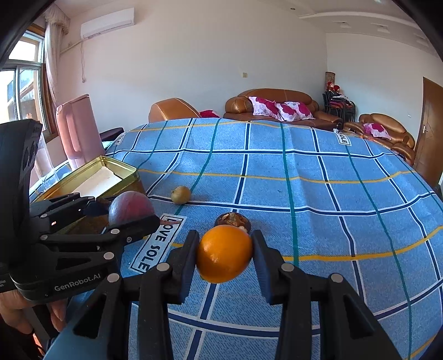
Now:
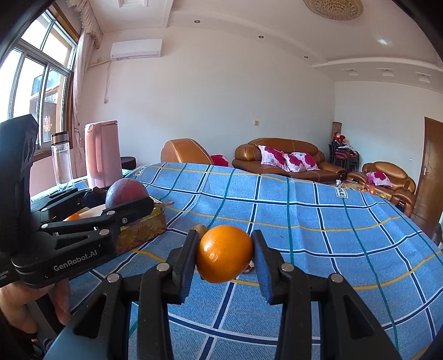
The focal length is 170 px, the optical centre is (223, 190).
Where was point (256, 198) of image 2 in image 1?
[247, 148]
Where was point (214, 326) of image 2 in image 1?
[202, 316]
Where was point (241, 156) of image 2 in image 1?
[232, 109]
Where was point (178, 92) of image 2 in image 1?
[158, 54]
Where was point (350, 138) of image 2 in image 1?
[344, 88]
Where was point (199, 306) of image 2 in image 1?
hidden
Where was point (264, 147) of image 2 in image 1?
[254, 98]
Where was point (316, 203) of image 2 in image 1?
[316, 150]
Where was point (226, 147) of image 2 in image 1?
[215, 102]
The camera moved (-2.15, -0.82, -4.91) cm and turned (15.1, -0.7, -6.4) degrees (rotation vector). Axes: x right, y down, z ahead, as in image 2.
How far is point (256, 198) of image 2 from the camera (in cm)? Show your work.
In image 1: (247, 148)
Lens distortion: small
Corrected for the turn = (247, 148) rotated by (-15.1, 0.7, 6.4) degrees = (250, 196)
Disparity in x = 250 - 256 = -6 px, too small to triangulate
Depth ≈ 40.5 cm
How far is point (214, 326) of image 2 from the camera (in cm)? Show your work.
In image 1: (202, 316)
Lens distortion: too large to triangulate
Depth ≈ 13.3 cm
